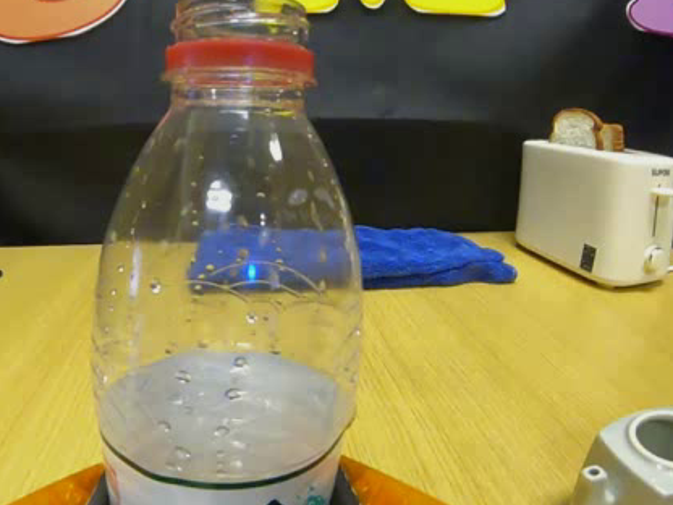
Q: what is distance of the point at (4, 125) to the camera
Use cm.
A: Approx. 59.3 centimeters
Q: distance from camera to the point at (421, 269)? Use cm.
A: Approx. 50.3 centimeters
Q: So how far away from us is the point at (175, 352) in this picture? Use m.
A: Approx. 0.089 meters
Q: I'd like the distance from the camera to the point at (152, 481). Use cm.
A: Approx. 9.3 centimeters
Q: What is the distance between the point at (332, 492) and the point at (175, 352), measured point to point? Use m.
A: Approx. 0.070 meters
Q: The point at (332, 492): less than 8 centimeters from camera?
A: Nope
